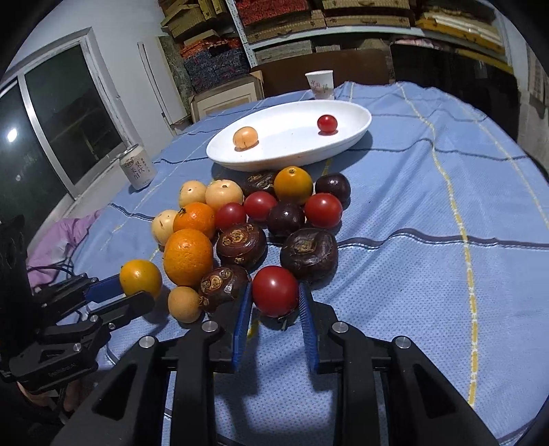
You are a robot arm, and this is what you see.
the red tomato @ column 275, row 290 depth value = 117 mm
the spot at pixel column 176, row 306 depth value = 133 mm
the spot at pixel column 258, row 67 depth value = 1103 mm
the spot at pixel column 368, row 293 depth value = 122 mm
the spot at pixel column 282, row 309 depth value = 118 mm
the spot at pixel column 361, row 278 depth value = 130 mm
